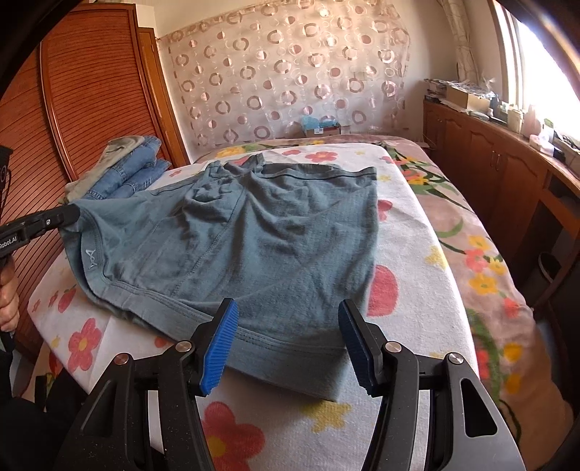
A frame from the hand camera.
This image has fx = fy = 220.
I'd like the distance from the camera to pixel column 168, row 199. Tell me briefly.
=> Roughly 13 inches from the viewpoint.
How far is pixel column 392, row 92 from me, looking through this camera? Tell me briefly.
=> It's about 59 inches away.
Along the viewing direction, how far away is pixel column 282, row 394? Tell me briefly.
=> The camera is 5 inches from pixel column 282, row 394.
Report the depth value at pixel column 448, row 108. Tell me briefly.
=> Roughly 45 inches.
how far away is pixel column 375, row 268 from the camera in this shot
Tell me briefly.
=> That's 7 inches.
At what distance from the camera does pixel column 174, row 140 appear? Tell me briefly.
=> It's about 76 inches away.
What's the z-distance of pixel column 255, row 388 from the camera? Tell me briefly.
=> That's 5 inches.
